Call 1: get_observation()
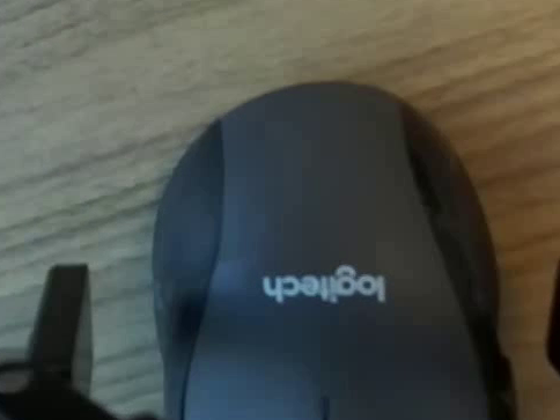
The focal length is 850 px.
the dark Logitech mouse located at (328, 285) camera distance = 13.8 centimeters
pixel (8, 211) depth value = 18.2 centimeters
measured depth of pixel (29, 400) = 10.7 centimeters
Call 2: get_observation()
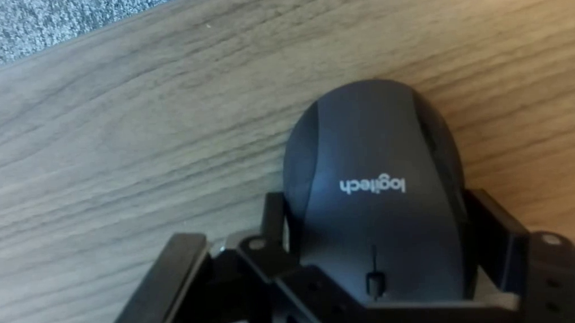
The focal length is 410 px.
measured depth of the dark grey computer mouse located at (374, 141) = 13.2 centimeters
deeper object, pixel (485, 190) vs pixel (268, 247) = pixel (485, 190)
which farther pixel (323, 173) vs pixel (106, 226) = pixel (106, 226)
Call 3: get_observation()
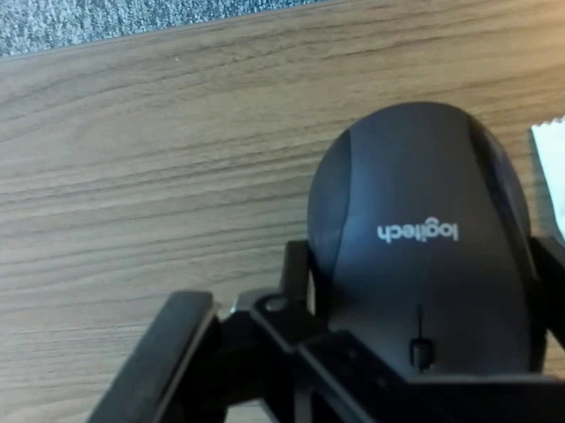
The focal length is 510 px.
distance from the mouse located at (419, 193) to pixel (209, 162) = 14.1 centimeters
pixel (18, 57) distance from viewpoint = 26.7 centimeters
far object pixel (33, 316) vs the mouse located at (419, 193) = pixel (33, 316)
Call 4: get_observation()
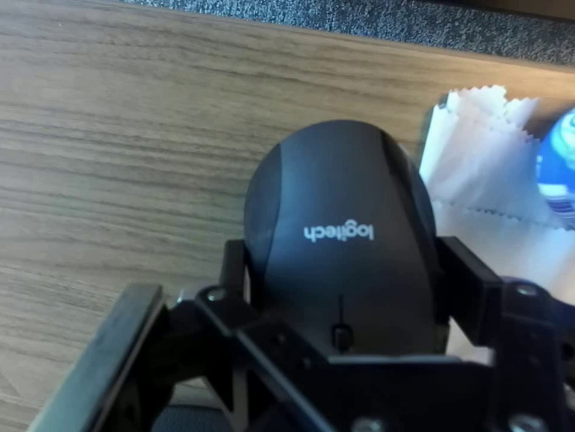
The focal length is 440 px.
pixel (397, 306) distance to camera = 12.7 centimeters
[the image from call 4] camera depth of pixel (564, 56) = 85.2 centimeters
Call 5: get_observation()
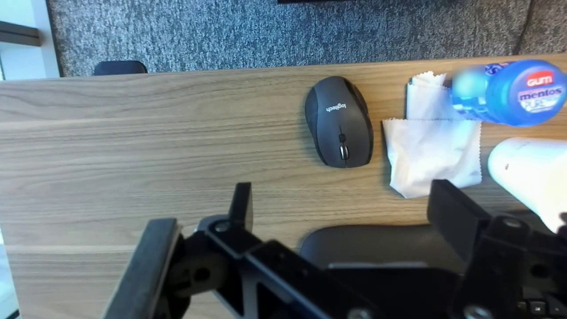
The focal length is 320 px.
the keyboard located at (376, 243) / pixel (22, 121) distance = 47.0 centimeters
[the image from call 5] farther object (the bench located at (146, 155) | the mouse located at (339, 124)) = the bench
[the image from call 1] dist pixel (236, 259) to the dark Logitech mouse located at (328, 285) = 1.6 centimeters
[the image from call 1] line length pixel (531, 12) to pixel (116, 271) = 10.0 centimeters
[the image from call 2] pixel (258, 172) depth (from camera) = 17.6 centimeters
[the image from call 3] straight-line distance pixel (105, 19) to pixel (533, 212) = 100.6 centimeters
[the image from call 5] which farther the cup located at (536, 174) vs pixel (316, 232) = pixel (316, 232)
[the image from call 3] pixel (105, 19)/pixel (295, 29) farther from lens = pixel (105, 19)
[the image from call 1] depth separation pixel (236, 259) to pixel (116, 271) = 4.3 centimeters
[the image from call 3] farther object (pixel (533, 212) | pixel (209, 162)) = pixel (209, 162)
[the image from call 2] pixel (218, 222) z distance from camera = 18.3 centimeters
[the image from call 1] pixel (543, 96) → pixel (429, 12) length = 2.8 centimeters
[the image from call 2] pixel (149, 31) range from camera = 17.2 centimeters
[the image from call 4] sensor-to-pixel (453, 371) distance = 9.5 centimeters
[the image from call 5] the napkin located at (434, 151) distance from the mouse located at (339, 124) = 11.8 centimeters
